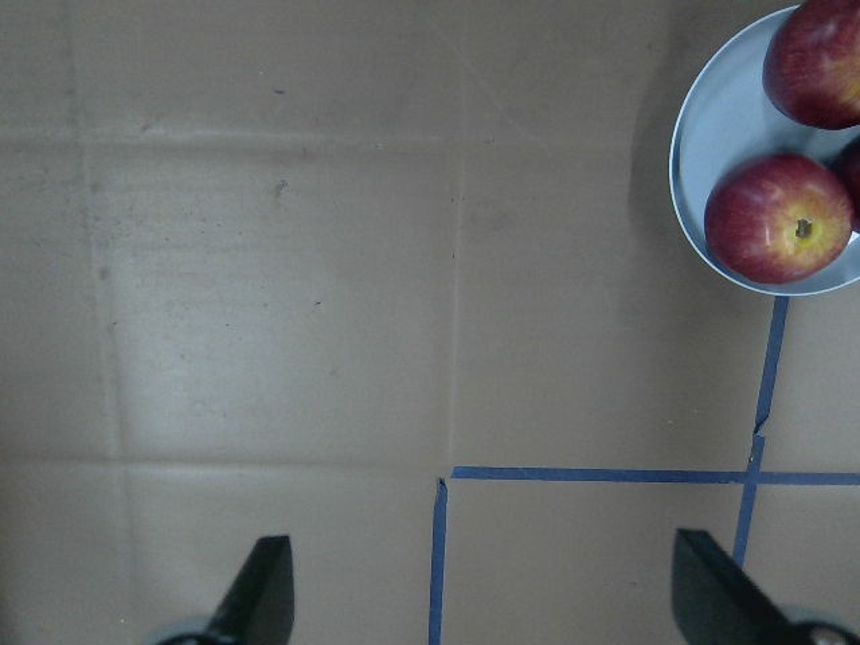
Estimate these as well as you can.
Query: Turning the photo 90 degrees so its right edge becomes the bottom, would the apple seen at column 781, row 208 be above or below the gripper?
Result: below
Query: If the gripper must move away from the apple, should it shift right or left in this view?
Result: left
